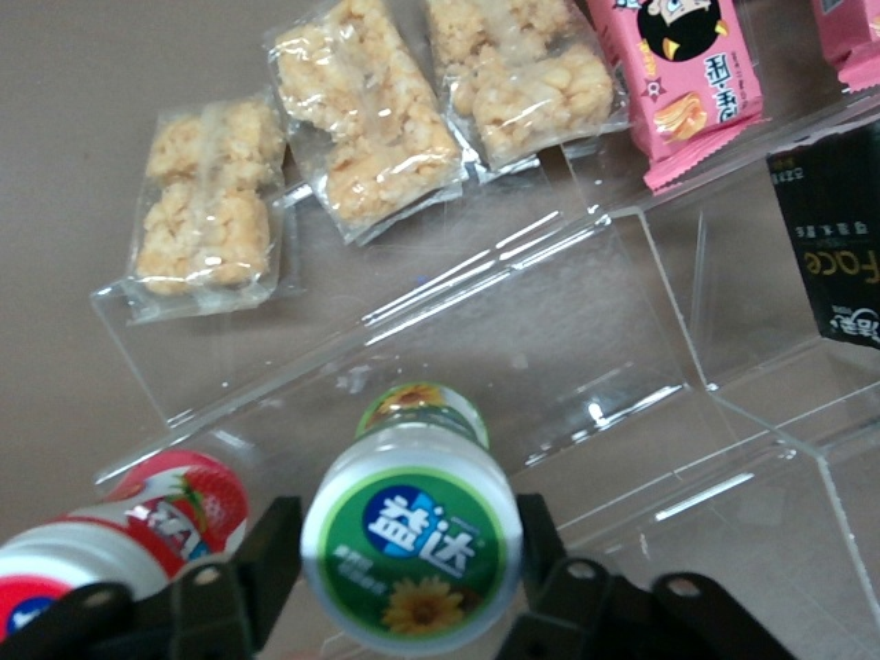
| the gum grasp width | 6 centimetres. |
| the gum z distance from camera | 13 centimetres. |
